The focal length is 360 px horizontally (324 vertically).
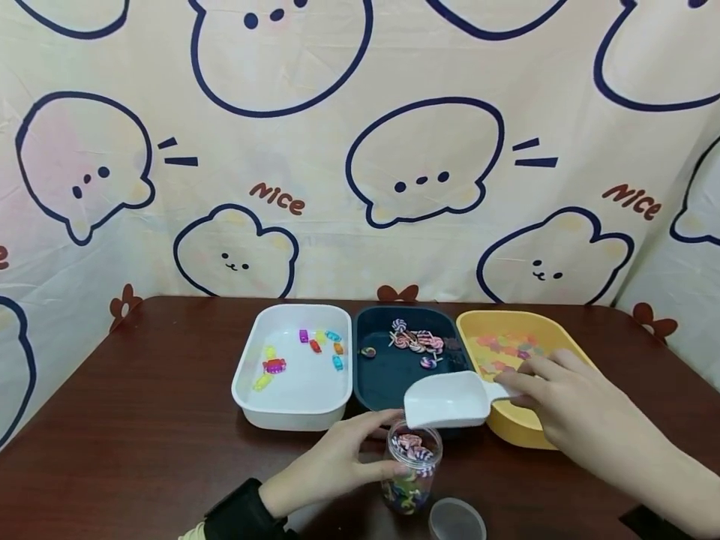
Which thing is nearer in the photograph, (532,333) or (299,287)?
(532,333)

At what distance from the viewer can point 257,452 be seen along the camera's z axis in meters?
0.459

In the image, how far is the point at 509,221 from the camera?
71.5cm

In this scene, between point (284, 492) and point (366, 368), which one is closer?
point (284, 492)

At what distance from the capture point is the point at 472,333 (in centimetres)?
68.6

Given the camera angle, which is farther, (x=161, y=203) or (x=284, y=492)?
(x=161, y=203)

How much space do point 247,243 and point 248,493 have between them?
50.6 cm

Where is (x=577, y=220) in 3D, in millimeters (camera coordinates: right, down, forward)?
(392, -99, 711)

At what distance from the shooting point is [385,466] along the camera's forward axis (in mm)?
343

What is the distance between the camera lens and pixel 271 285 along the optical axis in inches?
29.91

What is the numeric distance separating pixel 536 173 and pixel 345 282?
1.375 ft

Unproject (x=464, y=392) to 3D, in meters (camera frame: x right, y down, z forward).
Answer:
(0.100, 0.132, 0.363)

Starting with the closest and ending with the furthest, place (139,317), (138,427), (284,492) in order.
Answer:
(284,492), (138,427), (139,317)

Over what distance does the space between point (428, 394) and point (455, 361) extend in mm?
243

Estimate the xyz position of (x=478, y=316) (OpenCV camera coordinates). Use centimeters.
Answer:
(21.1, 9.4, 68.1)

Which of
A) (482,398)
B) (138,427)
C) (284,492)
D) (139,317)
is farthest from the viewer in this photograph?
(139,317)

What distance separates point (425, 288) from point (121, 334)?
24.61 inches

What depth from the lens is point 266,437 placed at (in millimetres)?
480

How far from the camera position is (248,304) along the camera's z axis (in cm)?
77.3

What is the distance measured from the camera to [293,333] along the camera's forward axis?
0.661 m

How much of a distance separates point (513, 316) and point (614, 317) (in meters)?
0.262

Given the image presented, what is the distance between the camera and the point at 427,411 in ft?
1.194

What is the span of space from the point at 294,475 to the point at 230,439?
7.64 inches
